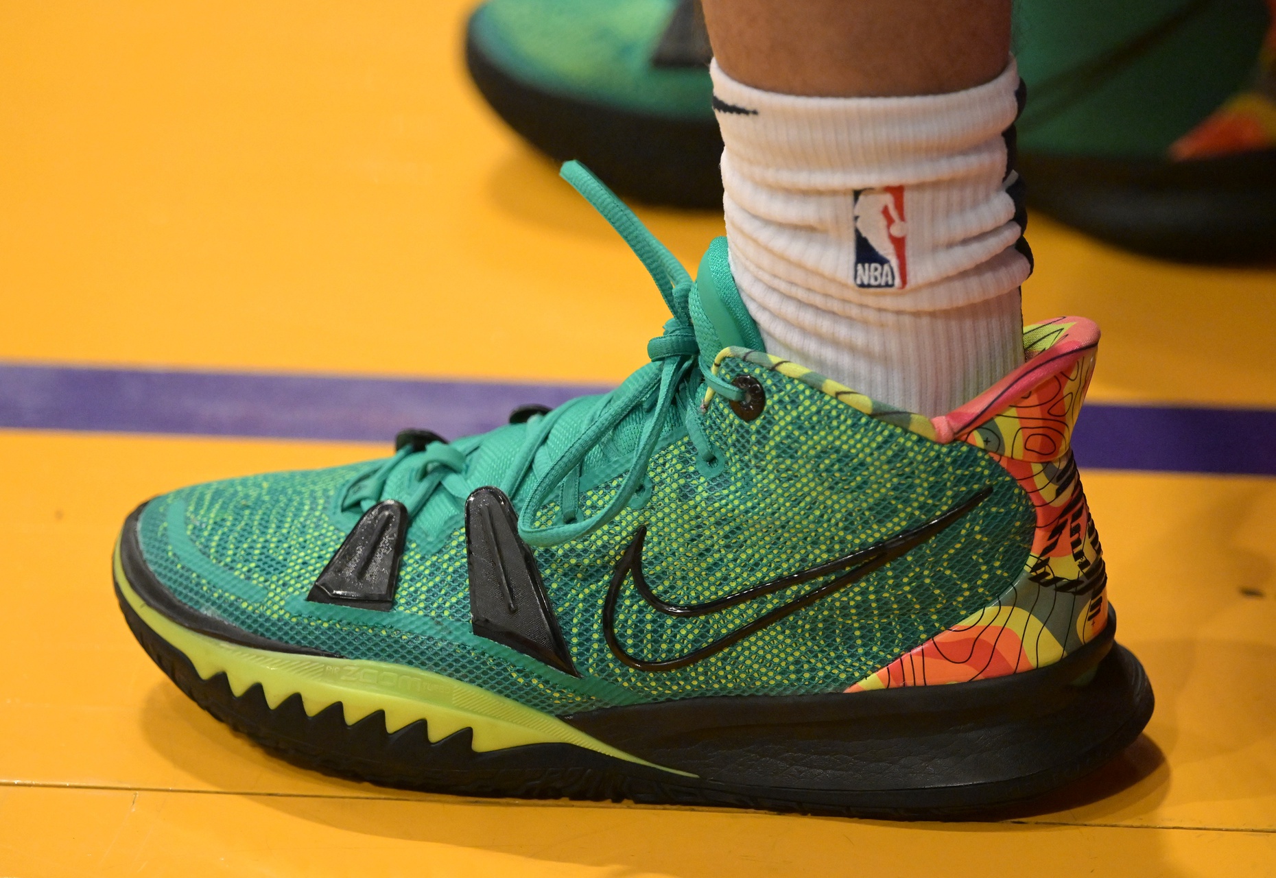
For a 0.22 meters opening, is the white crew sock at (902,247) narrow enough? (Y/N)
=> Y.
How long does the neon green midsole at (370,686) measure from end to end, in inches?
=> That's around 7.2 inches.
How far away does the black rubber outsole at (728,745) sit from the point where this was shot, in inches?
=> The black rubber outsole at (728,745) sits about 21.8 inches away.
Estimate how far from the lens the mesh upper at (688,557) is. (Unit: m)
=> About 0.532 meters.
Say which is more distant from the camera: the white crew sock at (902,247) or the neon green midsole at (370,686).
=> the neon green midsole
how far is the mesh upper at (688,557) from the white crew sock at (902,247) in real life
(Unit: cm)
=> roughly 11.1 centimeters
